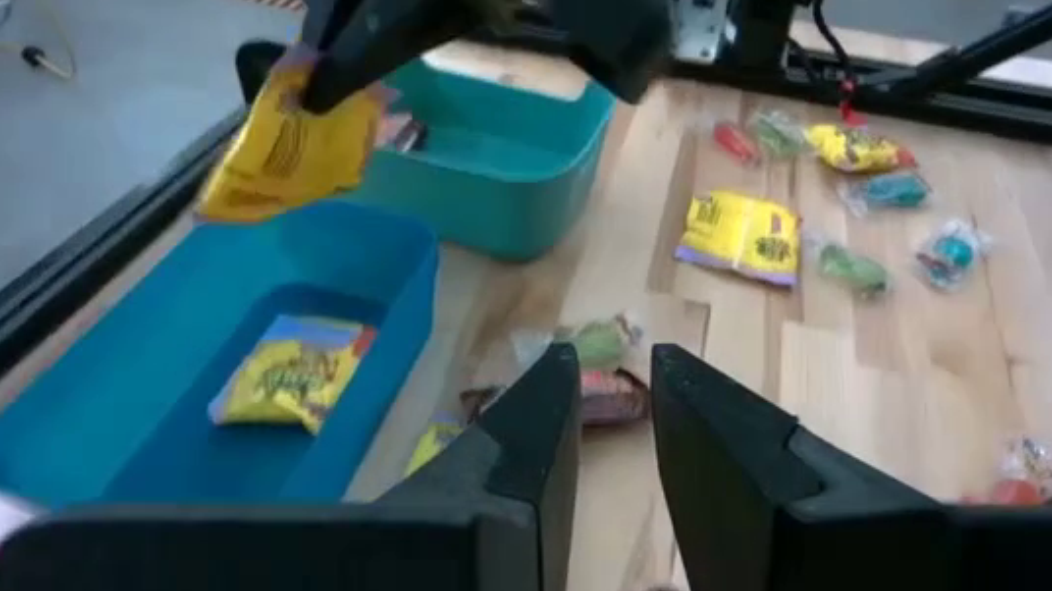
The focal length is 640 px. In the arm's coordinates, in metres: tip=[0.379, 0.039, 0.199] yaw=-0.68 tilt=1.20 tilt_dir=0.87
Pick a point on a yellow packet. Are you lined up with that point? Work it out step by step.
Yellow packet: pixel (283, 144)
Going straight down, the gripper lands: below the picture
Offset right in the picture: about -0.106 m
Offset up in the picture: about 0.125 m
Picture right, in the arm's axes = (cos(yaw), sin(yaw)) = (cos(-0.68), sin(-0.68)) = (0.778, -0.629)
Picture up, in the arm's axes = (-sin(yaw), cos(yaw)) = (0.629, 0.778)
Move = offset right * picture right + offset up * picture up = -0.106 * (0.778, -0.629) + 0.125 * (0.629, 0.778) = (-0.004, 0.164) m
Target = tip + move = (0.379, 0.039) + (-0.004, 0.164) = (0.375, 0.203) m
Length of the move = sqrt((-0.004)^2 + 0.164^2) = 0.164 m
Lined up (within 0.02 m)? 0.164 >= 0.02, so no
